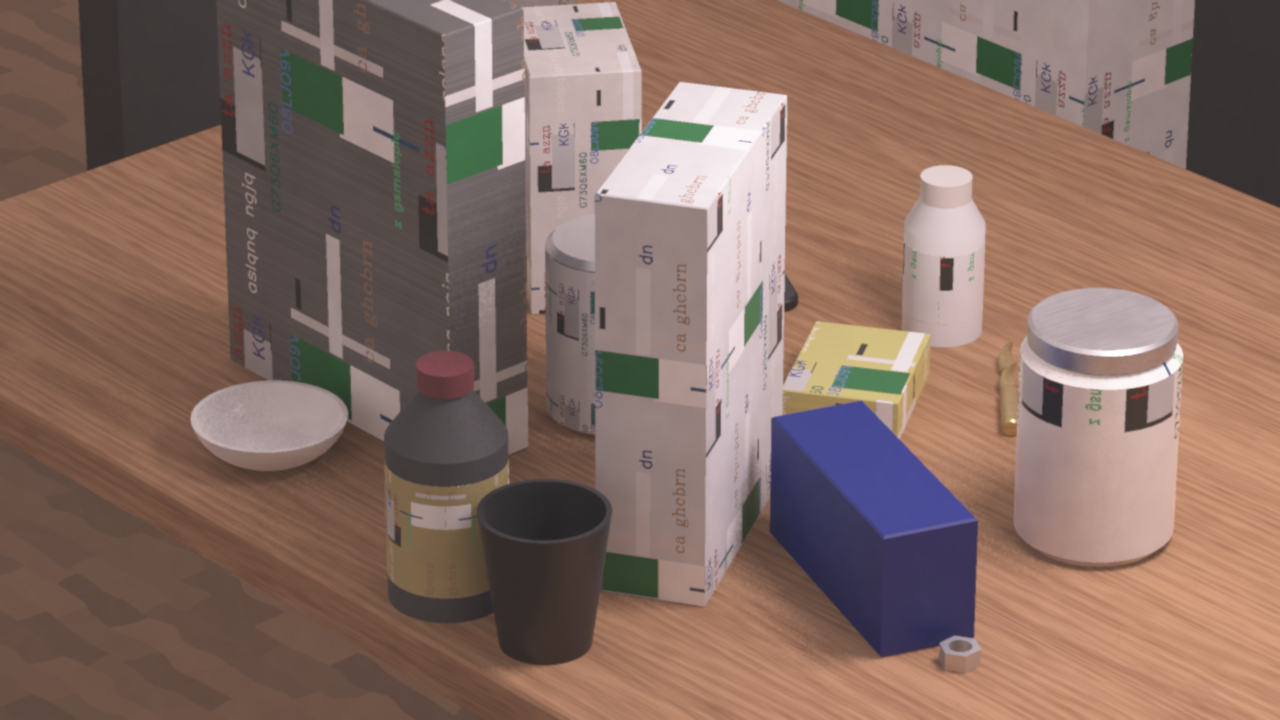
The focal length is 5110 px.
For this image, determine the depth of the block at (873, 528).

Approximately 2.64 metres

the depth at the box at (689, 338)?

Approximately 2.64 metres

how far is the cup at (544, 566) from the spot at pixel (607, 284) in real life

Approximately 0.15 metres

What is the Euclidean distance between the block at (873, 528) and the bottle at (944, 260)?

Approximately 0.36 metres

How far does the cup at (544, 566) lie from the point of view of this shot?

Approximately 2.61 metres

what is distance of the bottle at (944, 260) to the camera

Approximately 2.96 metres

